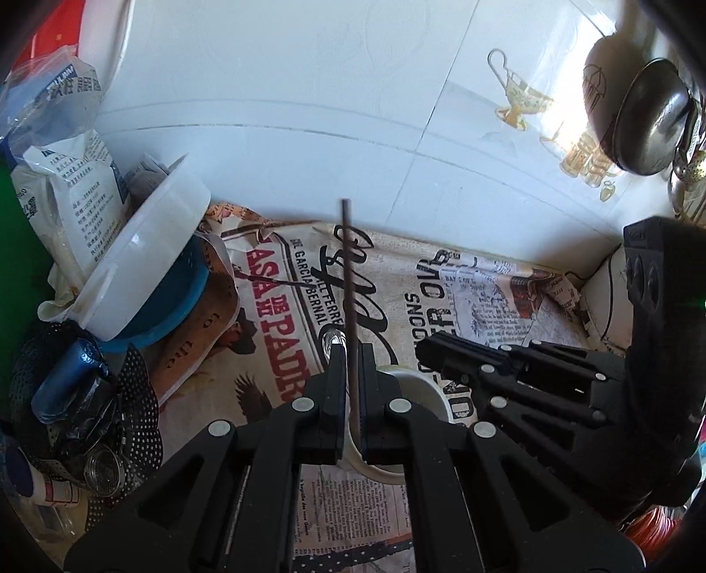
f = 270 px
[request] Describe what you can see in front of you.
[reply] A counter covered with a newspaper-style printed sheet sits against a white tiled wall, with a white cup near my black gripper. On the left are a white basin, a blue basin and some plastic packaging, and metal kitchen utensils hang at the upper right. A thin brown stick stands upright between my gripper's fingers.
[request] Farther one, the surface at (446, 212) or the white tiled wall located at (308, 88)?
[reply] the surface at (446, 212)
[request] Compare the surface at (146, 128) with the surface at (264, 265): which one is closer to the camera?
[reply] the surface at (146, 128)
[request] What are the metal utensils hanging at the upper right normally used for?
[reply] Cooking and serving food
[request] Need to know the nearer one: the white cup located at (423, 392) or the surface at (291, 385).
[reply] the white cup located at (423, 392)
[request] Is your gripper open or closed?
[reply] It is nearly closed, with its fingers around a thin brown stick.
